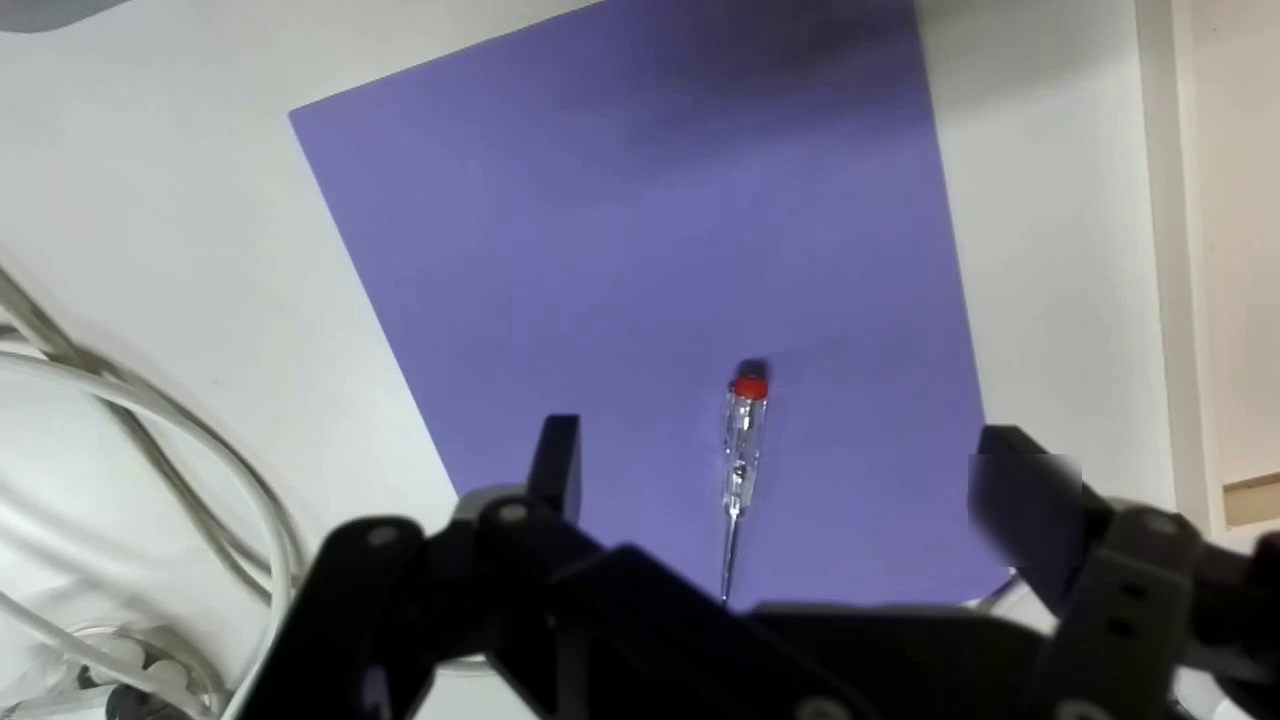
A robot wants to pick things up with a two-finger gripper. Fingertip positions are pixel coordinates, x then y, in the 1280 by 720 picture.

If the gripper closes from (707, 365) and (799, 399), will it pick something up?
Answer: Yes

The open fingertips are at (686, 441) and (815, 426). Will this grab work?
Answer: No

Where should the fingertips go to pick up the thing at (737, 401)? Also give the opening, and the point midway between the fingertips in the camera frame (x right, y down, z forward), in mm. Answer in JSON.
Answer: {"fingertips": [[681, 397], [812, 382]], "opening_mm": 62, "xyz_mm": [48, 12, 346]}

